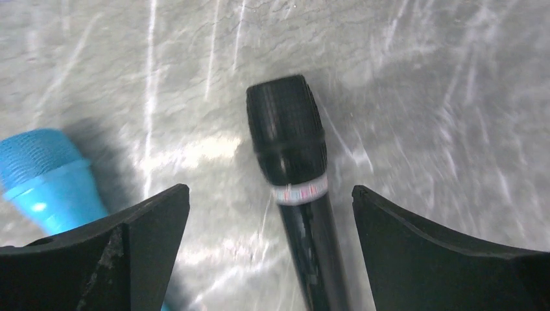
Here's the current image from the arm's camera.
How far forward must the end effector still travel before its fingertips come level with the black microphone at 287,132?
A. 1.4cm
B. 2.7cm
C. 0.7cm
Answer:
B
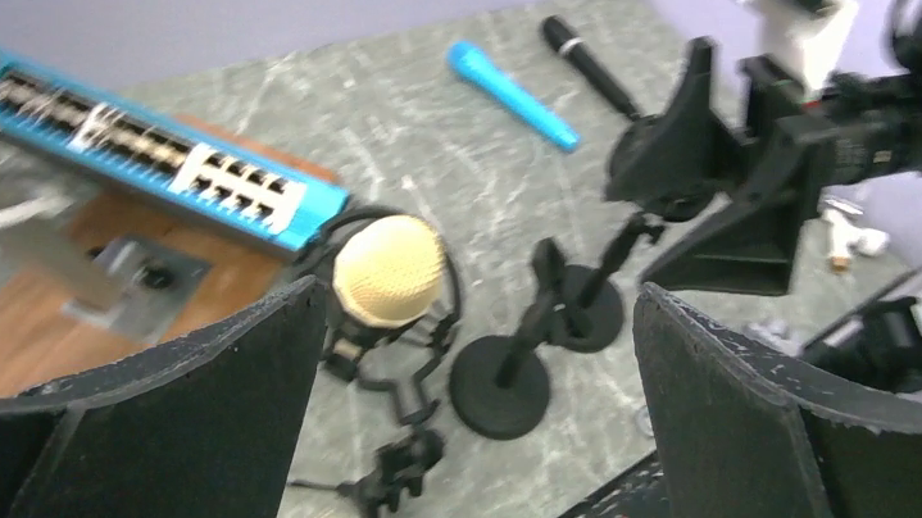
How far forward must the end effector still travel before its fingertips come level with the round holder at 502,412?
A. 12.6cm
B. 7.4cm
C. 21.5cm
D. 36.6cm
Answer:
A
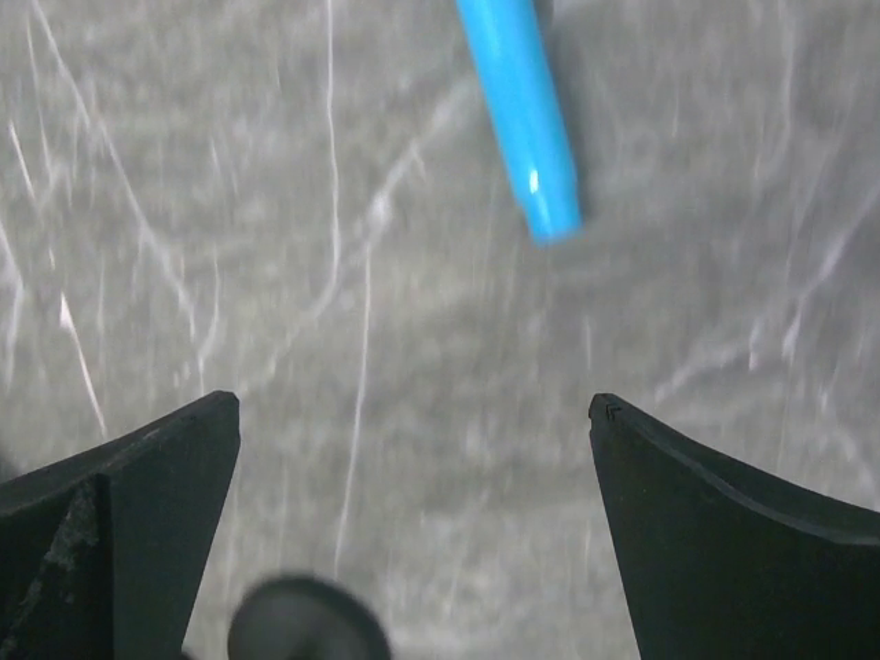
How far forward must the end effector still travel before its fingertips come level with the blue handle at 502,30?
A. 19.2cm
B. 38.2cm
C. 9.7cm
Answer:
A
